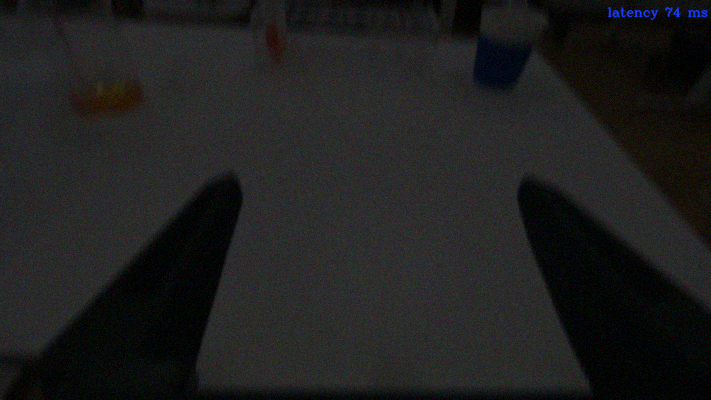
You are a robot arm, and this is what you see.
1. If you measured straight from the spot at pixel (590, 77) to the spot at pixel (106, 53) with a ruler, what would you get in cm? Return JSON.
{"value_cm": 266.5}
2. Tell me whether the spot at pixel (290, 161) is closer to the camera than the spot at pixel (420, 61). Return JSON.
{"value": true}
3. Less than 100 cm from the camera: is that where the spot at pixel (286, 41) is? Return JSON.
{"value": true}
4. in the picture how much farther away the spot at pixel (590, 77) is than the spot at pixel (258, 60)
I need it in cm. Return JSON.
{"value_cm": 174.7}
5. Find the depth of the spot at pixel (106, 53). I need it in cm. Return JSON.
{"value_cm": 37.5}
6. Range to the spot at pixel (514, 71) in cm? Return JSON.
{"value_cm": 46.0}
